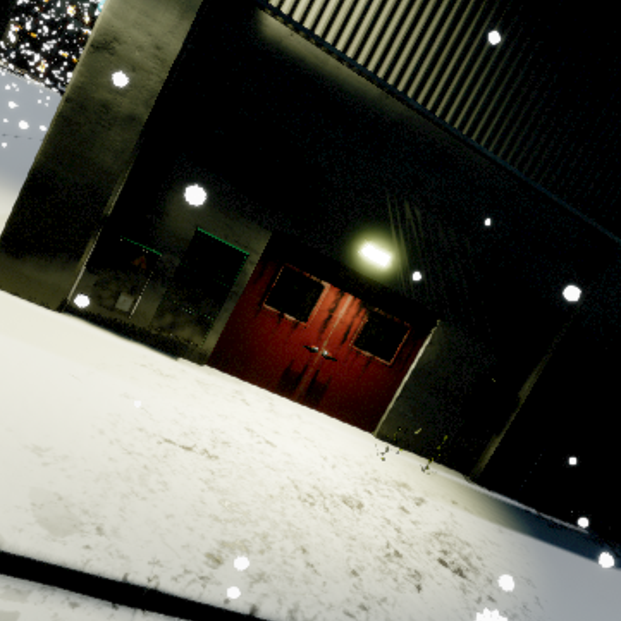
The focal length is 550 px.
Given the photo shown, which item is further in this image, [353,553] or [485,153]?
[485,153]

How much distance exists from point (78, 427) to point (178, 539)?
1647 millimetres

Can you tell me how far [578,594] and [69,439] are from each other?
6721 millimetres

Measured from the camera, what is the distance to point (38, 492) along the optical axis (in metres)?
4.64

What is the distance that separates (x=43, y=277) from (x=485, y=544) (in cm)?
698

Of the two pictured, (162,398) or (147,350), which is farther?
(147,350)

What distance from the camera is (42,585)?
4084 millimetres

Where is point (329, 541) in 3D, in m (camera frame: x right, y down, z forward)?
(0.24, 2.41, 5.70)

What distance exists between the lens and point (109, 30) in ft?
24.3

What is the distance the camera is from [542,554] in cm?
781

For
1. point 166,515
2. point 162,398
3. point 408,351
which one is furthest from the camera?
point 408,351

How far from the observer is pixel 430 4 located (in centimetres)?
771

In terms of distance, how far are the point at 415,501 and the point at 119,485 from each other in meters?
4.14

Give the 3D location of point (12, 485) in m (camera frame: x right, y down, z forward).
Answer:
(-2.19, 1.34, 4.60)

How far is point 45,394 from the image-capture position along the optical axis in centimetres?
605

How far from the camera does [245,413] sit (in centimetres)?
780

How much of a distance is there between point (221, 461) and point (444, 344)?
14.1ft

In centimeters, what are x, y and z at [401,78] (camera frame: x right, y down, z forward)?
(138, -334, 792)

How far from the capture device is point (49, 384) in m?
6.27

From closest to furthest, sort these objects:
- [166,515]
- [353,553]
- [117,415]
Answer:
[166,515] < [353,553] < [117,415]

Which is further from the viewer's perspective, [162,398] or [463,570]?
[162,398]

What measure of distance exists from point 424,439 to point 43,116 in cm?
3332

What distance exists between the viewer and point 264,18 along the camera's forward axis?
7.65m
